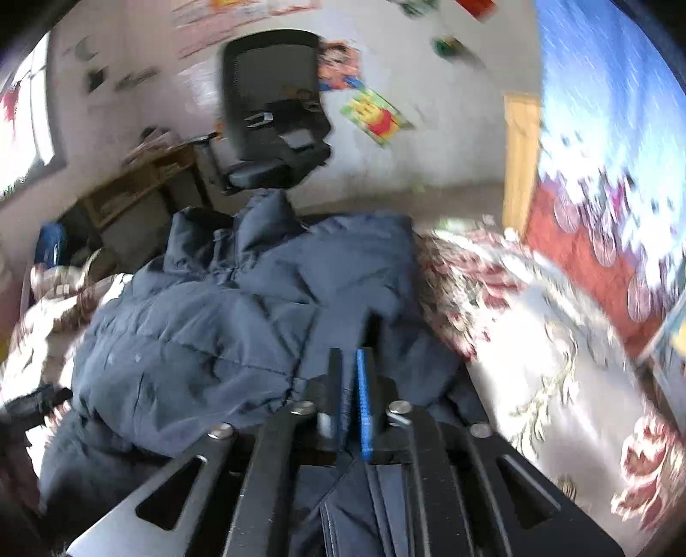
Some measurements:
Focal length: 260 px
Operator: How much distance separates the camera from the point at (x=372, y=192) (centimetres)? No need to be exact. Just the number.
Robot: 178
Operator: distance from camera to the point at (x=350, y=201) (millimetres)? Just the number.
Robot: 1734
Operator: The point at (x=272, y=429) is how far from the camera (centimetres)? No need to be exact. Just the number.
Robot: 7
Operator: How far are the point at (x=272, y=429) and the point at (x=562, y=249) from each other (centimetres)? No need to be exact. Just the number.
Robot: 94
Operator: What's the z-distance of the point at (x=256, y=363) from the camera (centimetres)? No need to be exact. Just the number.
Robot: 20
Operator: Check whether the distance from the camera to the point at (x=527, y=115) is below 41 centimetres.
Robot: No
